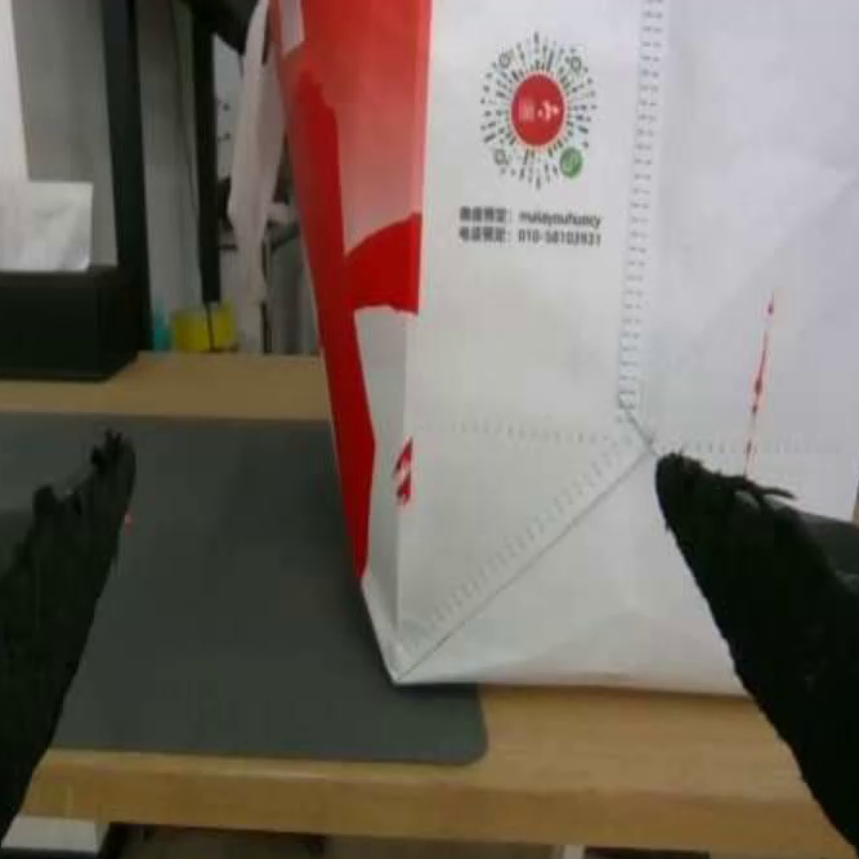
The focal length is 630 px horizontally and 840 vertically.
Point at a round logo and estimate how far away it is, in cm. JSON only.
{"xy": [537, 108], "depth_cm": 24.6}
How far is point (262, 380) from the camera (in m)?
0.77
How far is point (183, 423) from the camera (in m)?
0.63
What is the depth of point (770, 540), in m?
0.09
